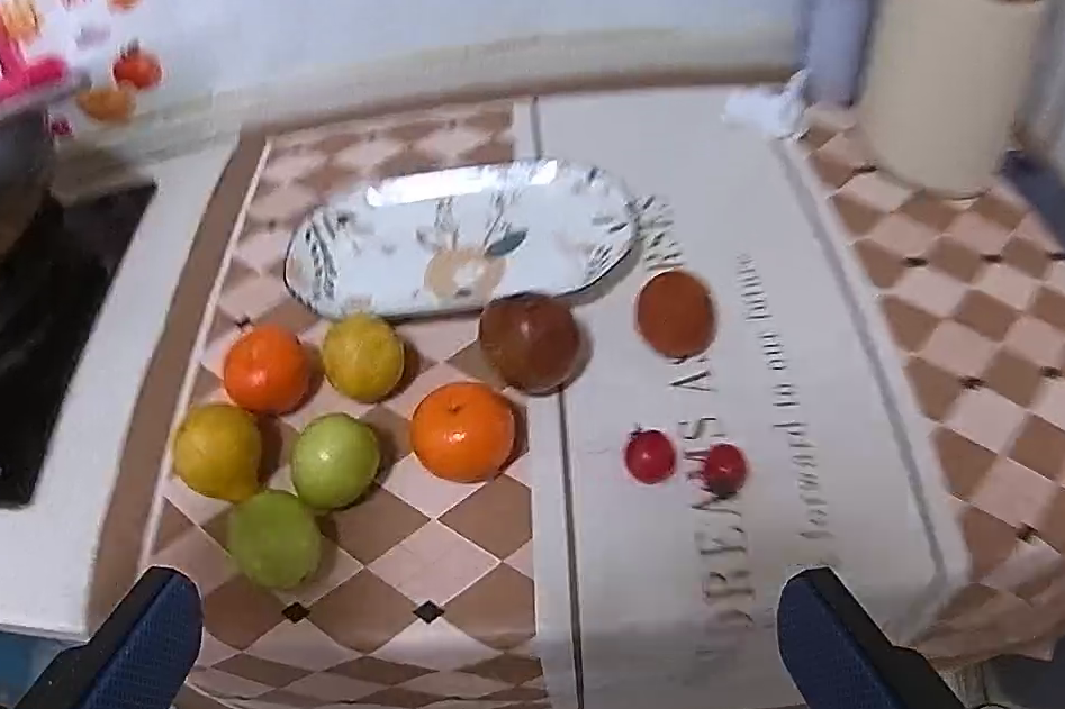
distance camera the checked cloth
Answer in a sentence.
Looking through the camera, the checked cloth is about 42.7cm away.
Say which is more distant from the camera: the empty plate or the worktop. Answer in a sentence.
Comparing the empty plate with the worktop, the object at greater depth is the empty plate.
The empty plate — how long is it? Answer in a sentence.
The span of the empty plate along its longest direction is 27.8cm.
